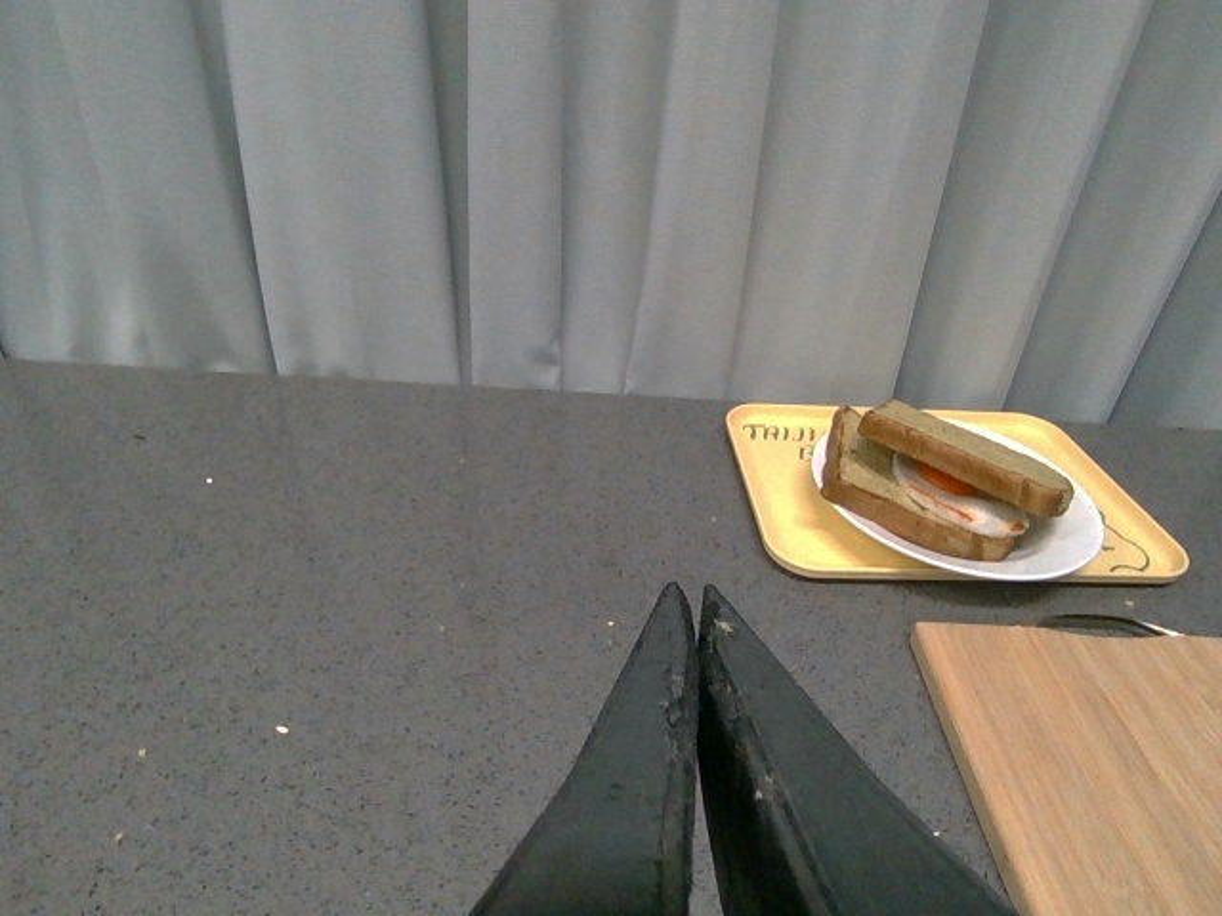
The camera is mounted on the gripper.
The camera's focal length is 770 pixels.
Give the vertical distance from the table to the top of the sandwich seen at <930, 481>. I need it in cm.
Its top is 8.4 centimetres up.
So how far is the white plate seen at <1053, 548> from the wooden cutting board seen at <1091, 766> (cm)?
It's about 17.7 centimetres.
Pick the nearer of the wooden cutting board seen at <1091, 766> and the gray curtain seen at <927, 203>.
the wooden cutting board
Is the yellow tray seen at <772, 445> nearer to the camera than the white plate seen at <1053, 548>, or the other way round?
Pretty sure it's the white plate.
